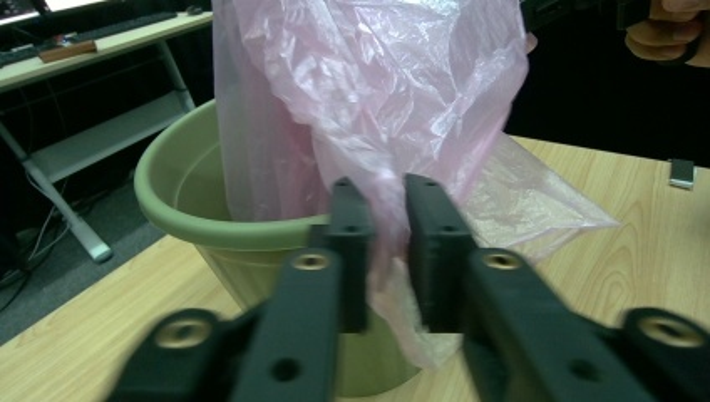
Which of these two is further from the camera: the surface at (591, 151), the surface at (81, 237)? Reply in plain English.
Looks like the surface at (81, 237).

How far does the surface at (684, 344) sit from the surface at (81, 237)? A rough figure will do. Reply in plain English.
Roughly 196 cm in a straight line.

What's the distance from my viewpoint to the surface at (252, 34)? A rough figure will do. Reply in plain English.
That's 12 cm.

In terms of depth, which comes first from the camera: the surface at (195, 89) or the surface at (25, 312)? Reply in plain English.
Looks like the surface at (25, 312).

Estimate depth: the surface at (591, 198). A rough figure will do. Reply in plain English.
The depth is 42 cm.

So is the surface at (684, 344) further from the camera than 4 cm, would you say?
yes

